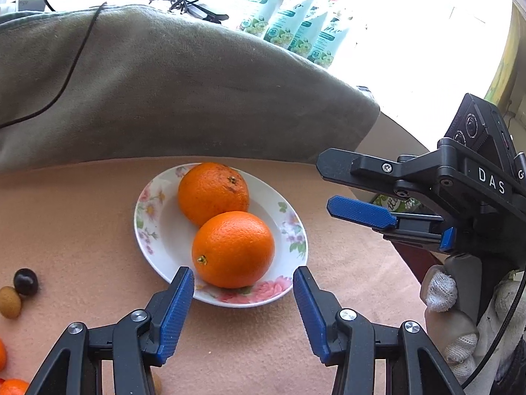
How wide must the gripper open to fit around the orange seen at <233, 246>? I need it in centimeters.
approx. 6.7 cm
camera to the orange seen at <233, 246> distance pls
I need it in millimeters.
approx. 162 mm
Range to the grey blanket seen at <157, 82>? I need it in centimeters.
approx. 18.9 cm
